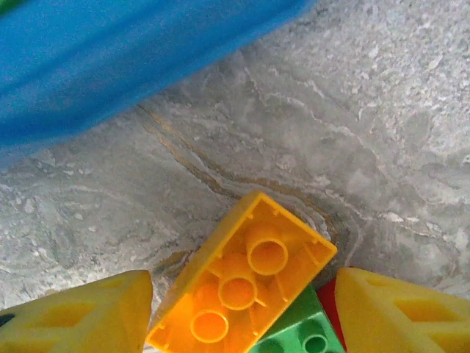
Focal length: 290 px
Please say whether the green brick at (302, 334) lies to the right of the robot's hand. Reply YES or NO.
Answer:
YES
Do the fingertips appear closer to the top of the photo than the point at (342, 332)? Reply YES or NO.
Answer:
YES
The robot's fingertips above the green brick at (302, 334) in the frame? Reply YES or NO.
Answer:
YES
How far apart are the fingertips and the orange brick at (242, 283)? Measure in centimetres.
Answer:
roughly 0.4 centimetres
